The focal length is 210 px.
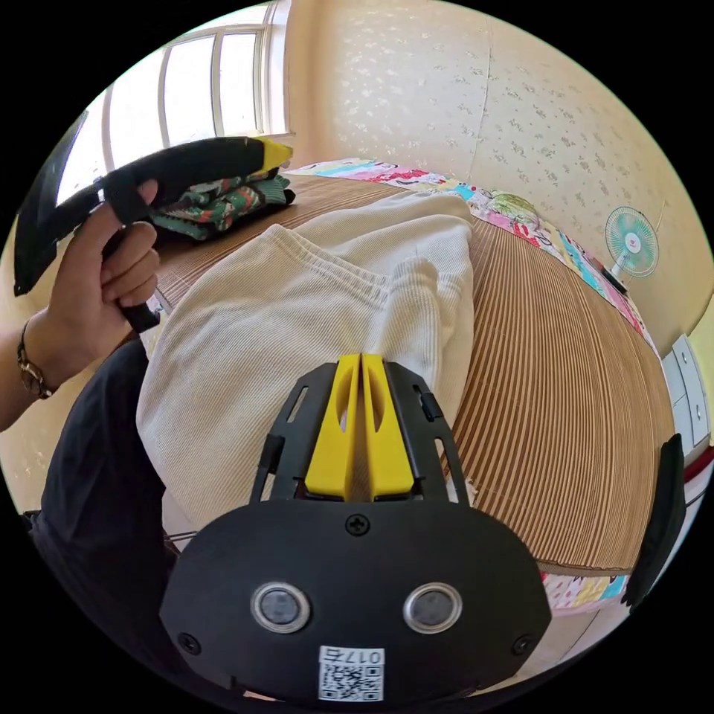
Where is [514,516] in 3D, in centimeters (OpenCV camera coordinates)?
(13.7, 13.3, 12.2)

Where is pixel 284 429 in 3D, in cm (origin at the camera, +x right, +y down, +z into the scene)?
(-2.9, 2.5, 7.6)

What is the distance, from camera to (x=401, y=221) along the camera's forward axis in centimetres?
30.3

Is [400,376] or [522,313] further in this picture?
[522,313]

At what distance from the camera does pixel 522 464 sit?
14.8 cm

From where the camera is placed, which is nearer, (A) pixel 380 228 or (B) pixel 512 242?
(A) pixel 380 228

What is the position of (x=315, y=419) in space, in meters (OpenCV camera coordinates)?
(-0.017, 0.022, 0.081)

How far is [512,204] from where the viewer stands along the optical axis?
2.433 ft

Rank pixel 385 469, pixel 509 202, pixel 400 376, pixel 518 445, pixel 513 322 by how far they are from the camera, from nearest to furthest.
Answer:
pixel 385 469
pixel 400 376
pixel 518 445
pixel 513 322
pixel 509 202

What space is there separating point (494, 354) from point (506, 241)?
0.498m

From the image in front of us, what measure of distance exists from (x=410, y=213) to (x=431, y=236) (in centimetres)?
7.8

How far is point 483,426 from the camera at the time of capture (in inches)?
6.62

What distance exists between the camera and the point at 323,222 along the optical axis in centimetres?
27.2

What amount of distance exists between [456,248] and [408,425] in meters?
0.277

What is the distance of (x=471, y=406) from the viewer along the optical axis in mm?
178

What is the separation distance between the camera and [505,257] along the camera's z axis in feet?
1.248

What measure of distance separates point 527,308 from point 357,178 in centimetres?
86.8

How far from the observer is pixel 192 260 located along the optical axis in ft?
0.988

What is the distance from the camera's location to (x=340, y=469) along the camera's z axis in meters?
0.064

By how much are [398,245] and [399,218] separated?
0.088 m

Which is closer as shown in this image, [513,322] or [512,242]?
[513,322]

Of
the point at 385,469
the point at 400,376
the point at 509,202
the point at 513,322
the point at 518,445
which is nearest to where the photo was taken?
the point at 385,469

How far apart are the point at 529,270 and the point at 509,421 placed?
0.428 meters
